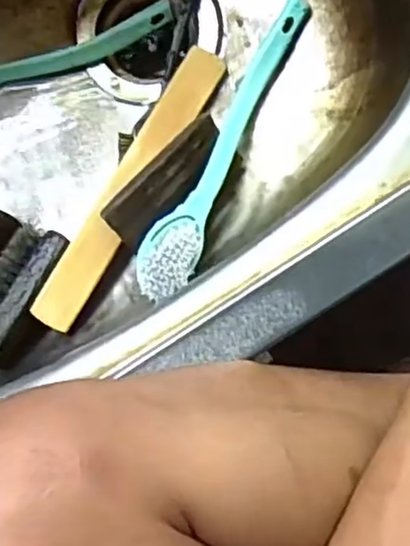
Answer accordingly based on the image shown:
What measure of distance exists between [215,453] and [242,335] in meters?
0.088

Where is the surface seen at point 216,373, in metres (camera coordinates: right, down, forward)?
(0.006, 0.050, 0.332)

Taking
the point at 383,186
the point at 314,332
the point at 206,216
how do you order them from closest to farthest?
1. the point at 383,186
2. the point at 206,216
3. the point at 314,332

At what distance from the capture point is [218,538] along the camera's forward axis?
0.908ft

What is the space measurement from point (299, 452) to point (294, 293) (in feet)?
0.287

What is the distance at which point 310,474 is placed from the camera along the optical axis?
301 millimetres

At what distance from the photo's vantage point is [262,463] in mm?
289

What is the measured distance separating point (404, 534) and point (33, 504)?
0.155 m

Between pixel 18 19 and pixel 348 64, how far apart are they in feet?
0.850

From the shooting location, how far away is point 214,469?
27.6cm

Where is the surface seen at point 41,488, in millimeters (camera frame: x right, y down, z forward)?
(-55, 73, 228)

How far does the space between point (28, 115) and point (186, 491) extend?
34.9cm

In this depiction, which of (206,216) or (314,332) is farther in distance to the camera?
(314,332)

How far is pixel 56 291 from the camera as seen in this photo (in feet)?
1.550

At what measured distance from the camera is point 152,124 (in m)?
0.481

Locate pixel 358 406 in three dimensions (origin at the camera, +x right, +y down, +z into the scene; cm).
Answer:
(8.2, 7.2, 36.1)

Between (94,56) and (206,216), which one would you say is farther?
(94,56)

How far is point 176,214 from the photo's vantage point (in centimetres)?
45.3

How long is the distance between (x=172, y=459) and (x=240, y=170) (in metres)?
0.274

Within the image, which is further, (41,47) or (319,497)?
(41,47)

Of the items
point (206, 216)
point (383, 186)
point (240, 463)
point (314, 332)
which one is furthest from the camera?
point (314, 332)

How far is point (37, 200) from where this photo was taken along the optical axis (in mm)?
514

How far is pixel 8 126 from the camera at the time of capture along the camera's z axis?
0.515 metres
